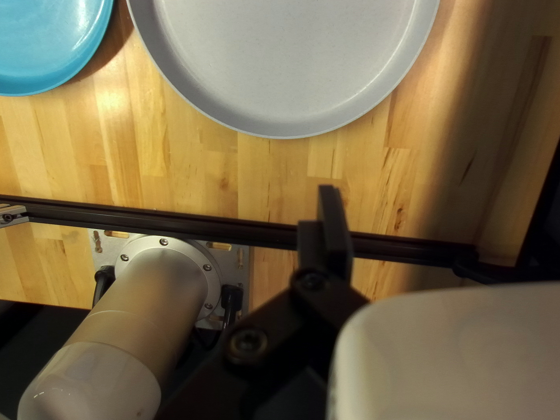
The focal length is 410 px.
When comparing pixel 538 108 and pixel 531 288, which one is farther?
pixel 538 108

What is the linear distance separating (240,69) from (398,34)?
13.9cm

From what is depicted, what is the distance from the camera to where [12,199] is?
1.554 ft

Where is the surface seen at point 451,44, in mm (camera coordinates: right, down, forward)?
(144, -139, 344)

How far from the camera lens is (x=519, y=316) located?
0.072 m

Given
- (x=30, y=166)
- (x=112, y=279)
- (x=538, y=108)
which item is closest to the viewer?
(x=538, y=108)

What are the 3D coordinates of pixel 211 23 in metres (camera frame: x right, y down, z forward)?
(-0.059, -0.162, 0.358)

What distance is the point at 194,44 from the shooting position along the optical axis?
0.367m

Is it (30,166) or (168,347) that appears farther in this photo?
(30,166)

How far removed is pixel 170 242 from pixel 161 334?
4.73 inches

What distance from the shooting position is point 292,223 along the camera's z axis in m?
0.443

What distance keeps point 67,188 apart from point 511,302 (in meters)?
0.475

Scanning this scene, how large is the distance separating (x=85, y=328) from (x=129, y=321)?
36 millimetres

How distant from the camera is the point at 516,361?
0.211 feet

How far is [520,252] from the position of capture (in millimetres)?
425

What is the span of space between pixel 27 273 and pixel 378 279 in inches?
16.99

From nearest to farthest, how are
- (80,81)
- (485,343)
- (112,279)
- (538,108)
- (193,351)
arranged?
(485,343) → (538,108) → (80,81) → (112,279) → (193,351)

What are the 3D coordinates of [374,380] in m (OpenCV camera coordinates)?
(0.015, 0.027, 0.065)

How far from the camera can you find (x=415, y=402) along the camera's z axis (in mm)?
62

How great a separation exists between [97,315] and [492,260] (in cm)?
39.2

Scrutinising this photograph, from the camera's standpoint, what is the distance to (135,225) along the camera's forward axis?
17.85 inches

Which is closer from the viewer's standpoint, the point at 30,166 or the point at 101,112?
the point at 101,112

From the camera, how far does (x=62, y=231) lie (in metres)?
0.485
